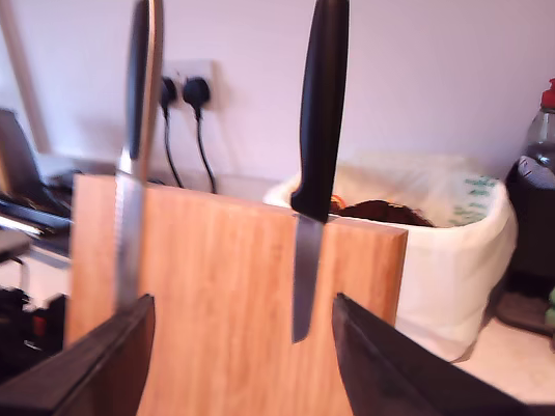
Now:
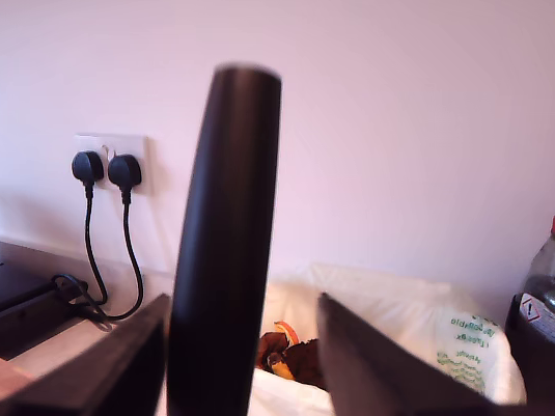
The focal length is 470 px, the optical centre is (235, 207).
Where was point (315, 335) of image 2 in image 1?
[360, 200]
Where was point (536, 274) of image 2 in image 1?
[530, 140]
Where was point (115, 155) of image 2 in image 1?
[187, 78]
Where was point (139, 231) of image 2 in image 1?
[209, 142]
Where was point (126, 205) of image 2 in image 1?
[198, 120]
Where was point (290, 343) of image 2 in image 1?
[341, 207]
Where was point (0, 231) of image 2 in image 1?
[90, 154]
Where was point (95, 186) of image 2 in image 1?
[170, 107]
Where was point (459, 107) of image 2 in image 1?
[474, 11]
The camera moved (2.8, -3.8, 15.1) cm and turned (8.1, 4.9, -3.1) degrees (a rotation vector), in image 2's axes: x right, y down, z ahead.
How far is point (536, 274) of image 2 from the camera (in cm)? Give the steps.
Same point in image 1: (530, 140)
Lens distortion: small
Without the rotation = (530, 140) rotated by (-8.1, -4.9, 3.1) degrees = (476, 223)
Disparity in x = 476 − 536 = -60 px
Pixels from centre = 476 − 235 = 241 px
Depth = (focal length × move right − pixels from centre × move ahead) / disparity = (470 × 2.8 − 241 × 15.1) / (-60) = (1316 − 3639.1) / (-60) = -2323.1 / (-60) = 38.7 cm
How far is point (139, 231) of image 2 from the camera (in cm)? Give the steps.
Same point in image 1: (209, 142)
Lens distortion: small
Without the rotation = (209, 142) rotated by (-8.1, -4.9, 3.1) degrees = (171, 206)
Disparity in x = 171 − 139 = 32 px
Pixels from centre = 171 − 235 = -64 px
Depth = (focal length × move right − pixels from centre × move ahead) / disparity = (470 × 2.8 − (-64) × 15.1) / 32 = (1316 − (-966.4)) / 32 = 2282.4 / 32 = 71.3 cm
